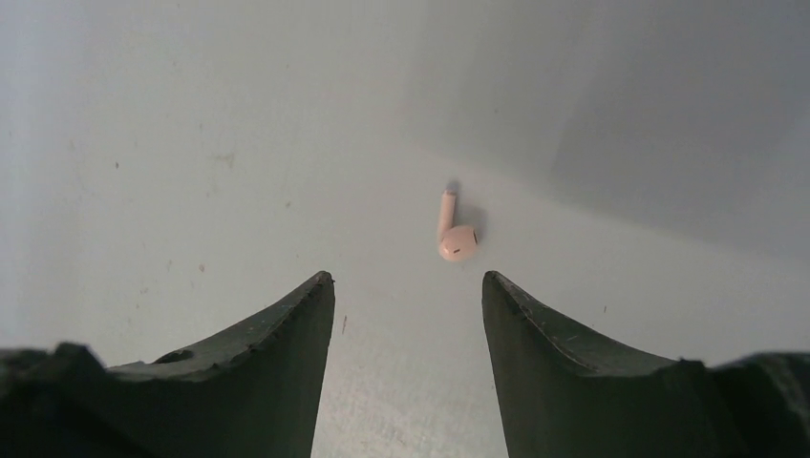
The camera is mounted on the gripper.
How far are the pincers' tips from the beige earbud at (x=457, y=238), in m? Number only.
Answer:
0.046
